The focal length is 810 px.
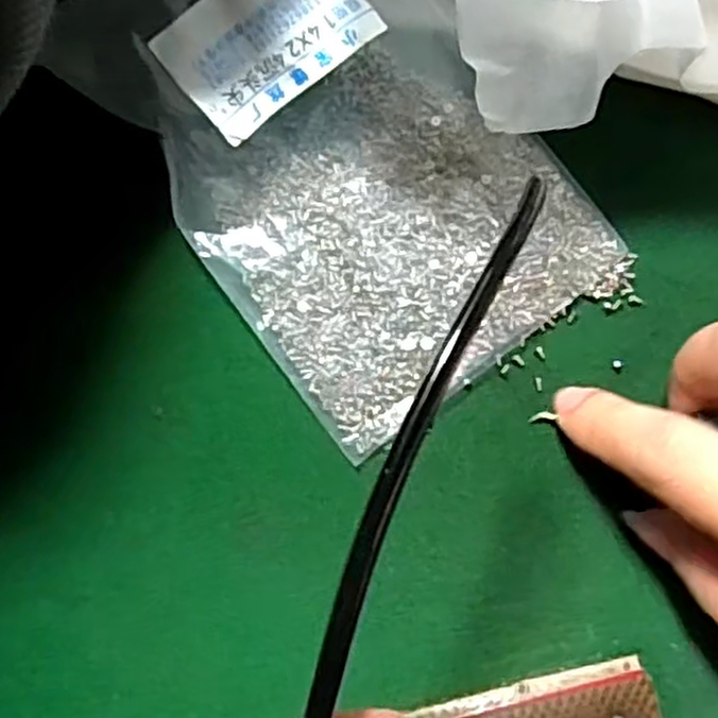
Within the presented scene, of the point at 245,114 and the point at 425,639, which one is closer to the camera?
the point at 245,114

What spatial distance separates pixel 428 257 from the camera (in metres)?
0.207

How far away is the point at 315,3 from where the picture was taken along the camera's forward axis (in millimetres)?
185

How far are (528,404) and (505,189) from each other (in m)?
0.057

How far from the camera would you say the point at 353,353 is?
0.210 meters

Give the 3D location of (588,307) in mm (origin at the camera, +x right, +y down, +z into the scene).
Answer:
(62, -14, 215)

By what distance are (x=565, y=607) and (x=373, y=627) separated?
0.051 m

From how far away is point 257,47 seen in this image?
0.189m

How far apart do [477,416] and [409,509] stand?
1.21 inches

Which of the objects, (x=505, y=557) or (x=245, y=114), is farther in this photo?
(x=505, y=557)

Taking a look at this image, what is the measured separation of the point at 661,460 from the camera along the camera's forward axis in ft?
0.563

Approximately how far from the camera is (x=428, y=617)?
0.217 meters

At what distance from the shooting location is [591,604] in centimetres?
21.4

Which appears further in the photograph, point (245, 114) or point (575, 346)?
point (575, 346)

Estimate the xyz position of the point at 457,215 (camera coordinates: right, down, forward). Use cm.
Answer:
(2.5, -3.7, 20.5)

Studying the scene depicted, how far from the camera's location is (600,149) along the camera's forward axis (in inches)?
9.18

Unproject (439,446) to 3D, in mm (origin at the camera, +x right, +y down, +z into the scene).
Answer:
(21, 23, 214)

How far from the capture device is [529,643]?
21.4 centimetres

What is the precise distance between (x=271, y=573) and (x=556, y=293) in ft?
0.345

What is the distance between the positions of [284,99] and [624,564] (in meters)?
0.149

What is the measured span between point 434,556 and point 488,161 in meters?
0.105
